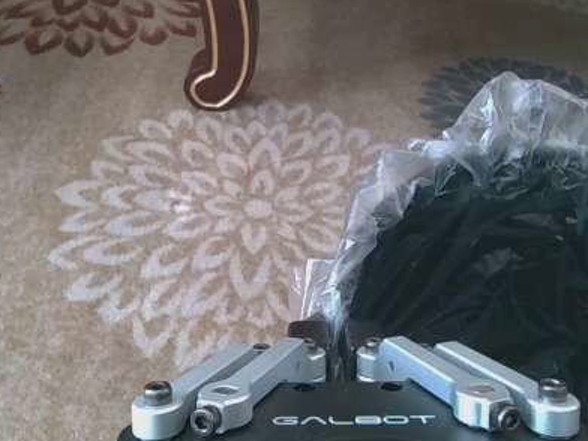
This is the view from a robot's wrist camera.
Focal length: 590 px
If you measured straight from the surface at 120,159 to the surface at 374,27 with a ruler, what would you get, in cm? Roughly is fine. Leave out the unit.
55
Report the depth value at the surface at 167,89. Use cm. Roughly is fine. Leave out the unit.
85
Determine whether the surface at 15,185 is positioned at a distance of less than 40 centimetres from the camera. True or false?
false
